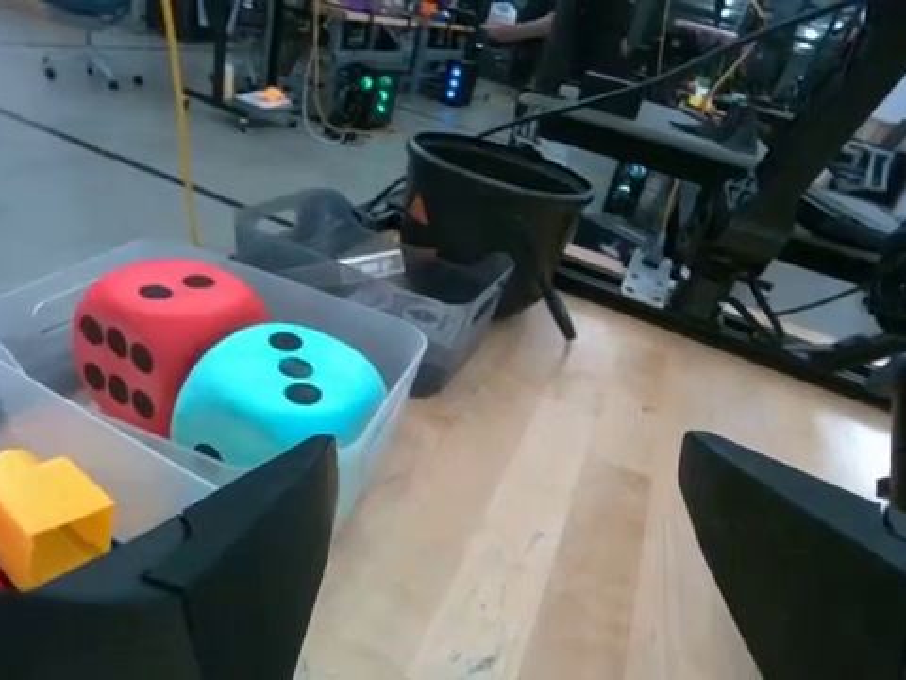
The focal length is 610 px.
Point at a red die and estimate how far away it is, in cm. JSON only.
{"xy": [163, 308], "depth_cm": 31.5}
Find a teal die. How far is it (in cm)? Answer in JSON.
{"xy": [284, 386], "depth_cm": 28.3}
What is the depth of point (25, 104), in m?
3.389
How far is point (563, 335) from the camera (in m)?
0.587
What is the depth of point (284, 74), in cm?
418.4
